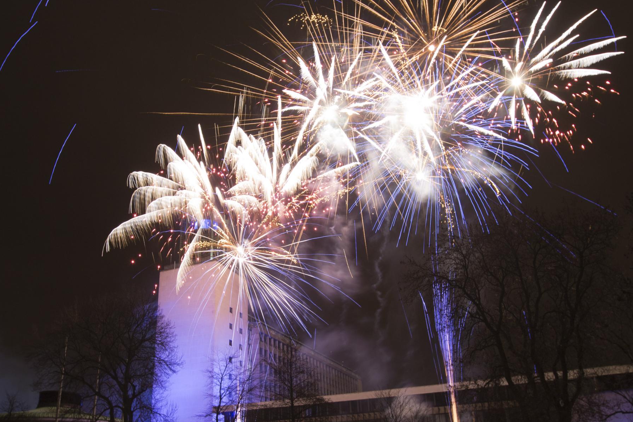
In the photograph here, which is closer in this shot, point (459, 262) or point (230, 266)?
point (459, 262)

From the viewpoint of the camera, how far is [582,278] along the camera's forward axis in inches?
830

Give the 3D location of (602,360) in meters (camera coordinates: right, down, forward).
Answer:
(17.17, 8.98, 30.81)

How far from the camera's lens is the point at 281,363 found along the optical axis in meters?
40.4

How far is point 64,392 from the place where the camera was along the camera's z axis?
58.2 metres

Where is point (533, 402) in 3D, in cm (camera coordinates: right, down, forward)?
(1138, 1008, 2708)

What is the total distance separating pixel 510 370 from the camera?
68.6ft

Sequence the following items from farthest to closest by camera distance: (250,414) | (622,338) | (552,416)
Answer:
1. (250,414)
2. (552,416)
3. (622,338)

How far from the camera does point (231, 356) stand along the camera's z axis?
195ft

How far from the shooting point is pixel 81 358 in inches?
1256

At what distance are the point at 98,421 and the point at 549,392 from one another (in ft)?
122

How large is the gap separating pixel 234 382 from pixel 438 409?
84.1 feet

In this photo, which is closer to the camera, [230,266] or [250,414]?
[250,414]

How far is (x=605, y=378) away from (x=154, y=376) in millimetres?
32813

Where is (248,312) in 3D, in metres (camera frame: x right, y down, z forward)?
(-9.94, 14.91, 78.47)

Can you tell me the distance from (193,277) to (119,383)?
44400 mm

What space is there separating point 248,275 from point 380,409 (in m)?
22.2

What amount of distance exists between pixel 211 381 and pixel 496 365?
170ft

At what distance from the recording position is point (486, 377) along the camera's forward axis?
23734 millimetres

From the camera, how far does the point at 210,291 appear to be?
75.7 meters

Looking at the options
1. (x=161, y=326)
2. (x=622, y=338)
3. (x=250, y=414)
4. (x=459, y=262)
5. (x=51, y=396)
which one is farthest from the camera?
(x=51, y=396)

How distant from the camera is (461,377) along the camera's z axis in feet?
154

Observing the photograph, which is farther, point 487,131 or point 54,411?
point 54,411
